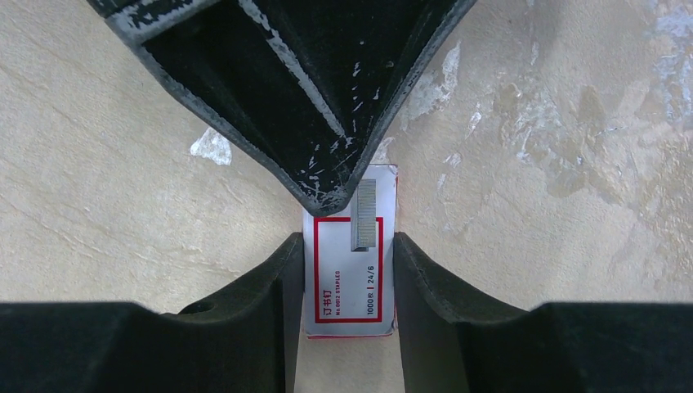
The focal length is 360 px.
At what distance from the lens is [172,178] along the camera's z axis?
0.149 m

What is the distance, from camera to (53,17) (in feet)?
0.464

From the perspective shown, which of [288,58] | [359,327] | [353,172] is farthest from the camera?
[359,327]

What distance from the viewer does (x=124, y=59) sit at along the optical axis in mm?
144

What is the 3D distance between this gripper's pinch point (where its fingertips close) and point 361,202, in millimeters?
21

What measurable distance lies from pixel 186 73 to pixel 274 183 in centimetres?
8.4

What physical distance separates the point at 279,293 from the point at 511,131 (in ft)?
0.398

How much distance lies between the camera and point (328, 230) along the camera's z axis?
0.137 meters

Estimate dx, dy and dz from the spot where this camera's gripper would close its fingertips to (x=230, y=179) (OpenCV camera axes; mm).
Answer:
(-50, -25, 0)

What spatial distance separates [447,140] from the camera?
0.500ft

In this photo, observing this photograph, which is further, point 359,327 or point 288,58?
point 359,327

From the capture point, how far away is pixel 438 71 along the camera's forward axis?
5.89 inches

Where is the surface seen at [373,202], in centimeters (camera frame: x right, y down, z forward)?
(0.8, 0.0, 13.7)

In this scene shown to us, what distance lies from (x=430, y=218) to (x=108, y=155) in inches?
5.47

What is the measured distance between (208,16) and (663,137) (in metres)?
0.189

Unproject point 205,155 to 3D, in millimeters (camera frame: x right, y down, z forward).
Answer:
(-62, -20, 149)

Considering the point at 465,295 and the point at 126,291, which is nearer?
the point at 465,295

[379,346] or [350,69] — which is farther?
[379,346]

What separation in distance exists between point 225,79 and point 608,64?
0.162 m

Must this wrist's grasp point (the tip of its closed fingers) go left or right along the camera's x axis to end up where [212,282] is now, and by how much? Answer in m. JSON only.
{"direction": "left", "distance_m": 0.059}

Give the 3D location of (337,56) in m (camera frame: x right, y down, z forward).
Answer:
(-0.003, -0.032, 0.077)

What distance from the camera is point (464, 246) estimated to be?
0.157 metres

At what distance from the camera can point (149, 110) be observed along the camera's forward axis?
5.75 inches

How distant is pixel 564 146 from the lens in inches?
6.10

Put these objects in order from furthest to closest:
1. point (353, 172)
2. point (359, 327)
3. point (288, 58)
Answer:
point (359, 327) > point (353, 172) > point (288, 58)

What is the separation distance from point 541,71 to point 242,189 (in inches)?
5.42

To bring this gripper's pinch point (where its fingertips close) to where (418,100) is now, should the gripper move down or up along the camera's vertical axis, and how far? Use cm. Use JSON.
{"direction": "up", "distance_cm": 5.8}
